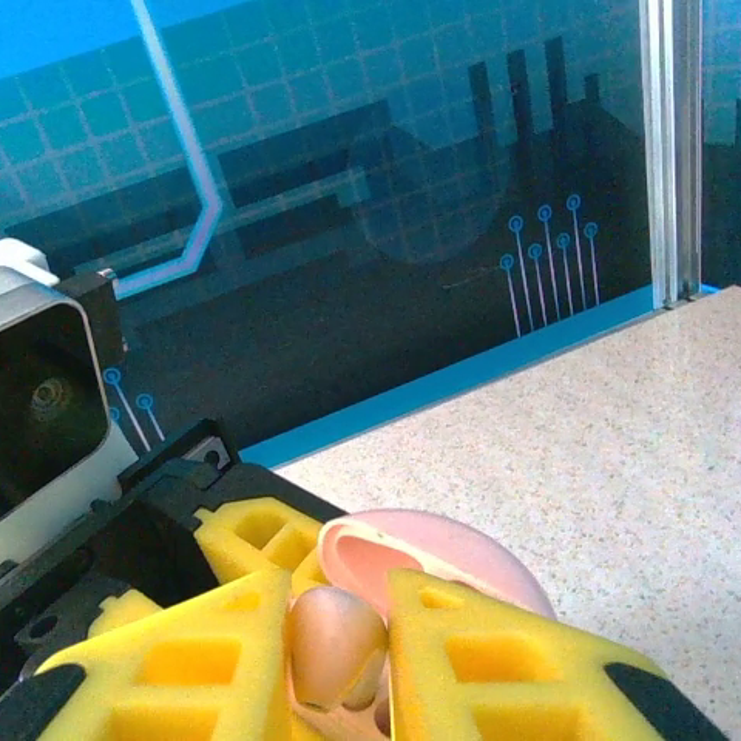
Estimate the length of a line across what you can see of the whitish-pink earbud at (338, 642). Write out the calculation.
True size ≈ 1.5 cm
Edge pixels: (338, 588), (338, 706)
Size in pixels = 706 − 588 = 118 px
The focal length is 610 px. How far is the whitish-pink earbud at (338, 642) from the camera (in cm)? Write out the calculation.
Distance from the camera = focal length × true size / size in pixels = 610 × 1.5 / 118 = 7.8 cm
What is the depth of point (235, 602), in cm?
8.0
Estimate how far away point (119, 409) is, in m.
0.629
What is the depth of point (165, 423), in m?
0.651
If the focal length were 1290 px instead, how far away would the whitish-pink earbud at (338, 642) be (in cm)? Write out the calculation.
Distance from the camera = focal length × true size / size in pixels = 1290 × 1.5 / 118 = 16.4 cm
